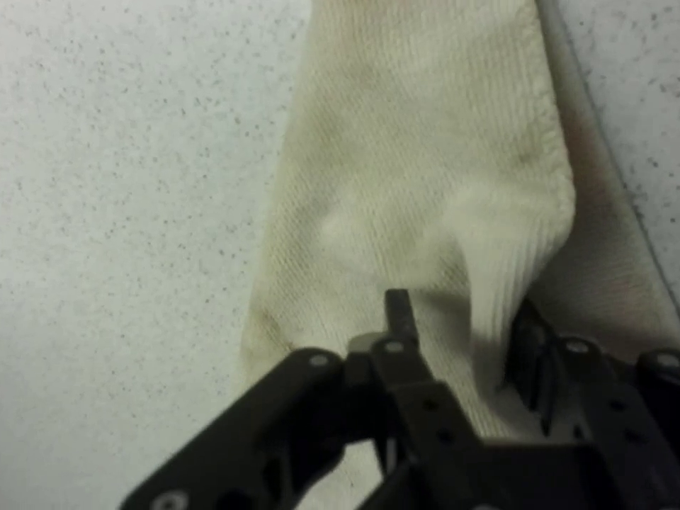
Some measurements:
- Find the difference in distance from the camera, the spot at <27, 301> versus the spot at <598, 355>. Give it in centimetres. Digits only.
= 20.0
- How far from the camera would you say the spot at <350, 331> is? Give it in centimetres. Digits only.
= 20.9
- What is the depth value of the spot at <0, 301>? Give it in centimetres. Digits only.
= 33.6
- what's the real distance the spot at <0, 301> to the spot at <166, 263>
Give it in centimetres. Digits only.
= 15.5
